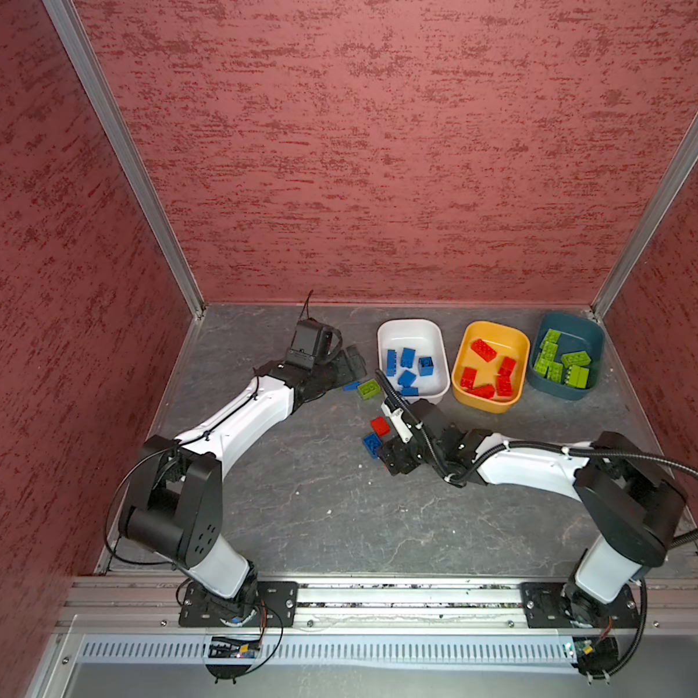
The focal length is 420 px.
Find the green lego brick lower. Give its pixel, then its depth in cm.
(548, 354), 108.1 cm
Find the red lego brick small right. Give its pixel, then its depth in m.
(480, 346), 1.121 m
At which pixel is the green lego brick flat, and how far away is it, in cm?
(577, 358), 109.8 cm
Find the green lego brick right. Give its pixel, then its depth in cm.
(551, 345), 111.3 cm
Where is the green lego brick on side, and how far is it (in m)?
(577, 377), 1.044 m
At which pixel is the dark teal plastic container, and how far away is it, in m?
(566, 351), 1.102 m
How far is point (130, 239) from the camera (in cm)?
95.3
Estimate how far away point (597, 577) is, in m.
0.61
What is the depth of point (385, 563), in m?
0.80
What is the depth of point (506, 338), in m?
1.13
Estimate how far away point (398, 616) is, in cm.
74.8
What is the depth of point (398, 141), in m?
0.89
